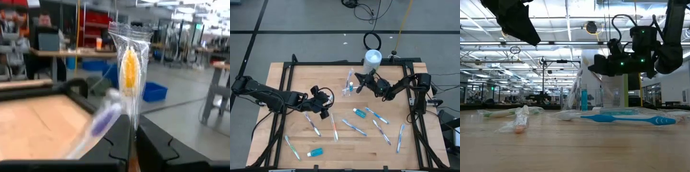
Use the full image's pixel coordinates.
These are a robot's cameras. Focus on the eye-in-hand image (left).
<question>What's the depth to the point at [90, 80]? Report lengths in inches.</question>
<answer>123.5 in.</answer>
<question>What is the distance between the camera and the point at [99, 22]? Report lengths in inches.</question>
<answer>184.5 in.</answer>
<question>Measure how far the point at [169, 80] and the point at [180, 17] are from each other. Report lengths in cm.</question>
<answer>193.8 cm.</answer>
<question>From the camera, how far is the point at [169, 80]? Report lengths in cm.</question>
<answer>459.8 cm.</answer>
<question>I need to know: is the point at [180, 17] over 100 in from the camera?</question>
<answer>Yes.</answer>
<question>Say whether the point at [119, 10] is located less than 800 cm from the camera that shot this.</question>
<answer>Yes.</answer>
